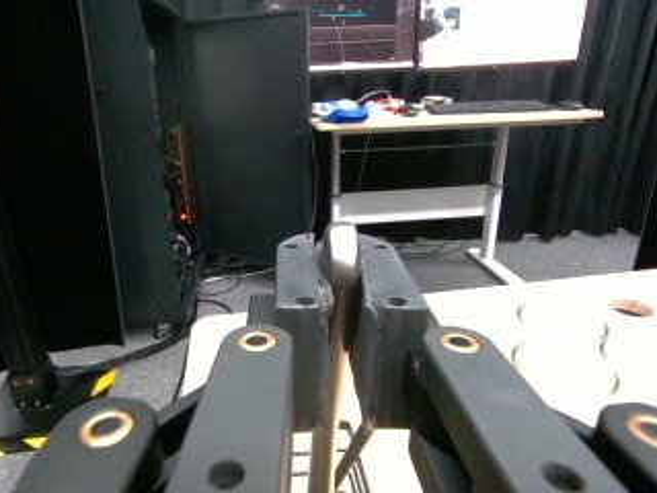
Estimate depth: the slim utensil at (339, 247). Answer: about 9.7 centimetres
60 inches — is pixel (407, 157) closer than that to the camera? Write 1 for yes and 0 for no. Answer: 0
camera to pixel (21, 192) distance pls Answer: about 110.2 centimetres
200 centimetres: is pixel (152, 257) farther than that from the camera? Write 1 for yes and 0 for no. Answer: 0
